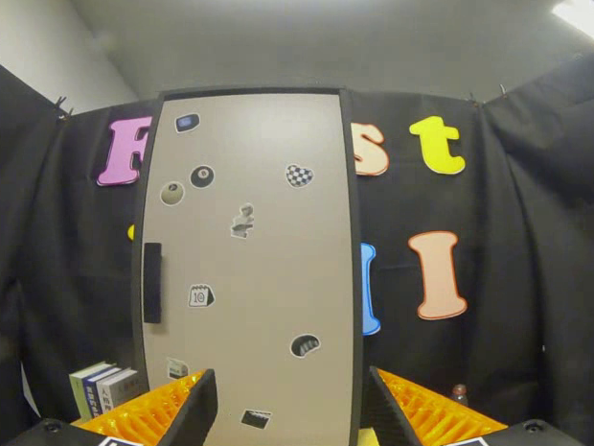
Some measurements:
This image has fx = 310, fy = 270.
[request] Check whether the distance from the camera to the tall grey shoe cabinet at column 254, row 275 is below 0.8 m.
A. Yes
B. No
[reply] A
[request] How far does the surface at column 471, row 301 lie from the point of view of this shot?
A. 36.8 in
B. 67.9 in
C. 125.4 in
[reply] A
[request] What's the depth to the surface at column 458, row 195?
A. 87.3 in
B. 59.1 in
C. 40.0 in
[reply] C
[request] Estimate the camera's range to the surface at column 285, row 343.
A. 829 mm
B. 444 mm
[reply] B
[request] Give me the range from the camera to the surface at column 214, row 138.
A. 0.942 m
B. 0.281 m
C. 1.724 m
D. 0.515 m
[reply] D
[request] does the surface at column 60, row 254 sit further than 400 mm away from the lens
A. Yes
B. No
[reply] A
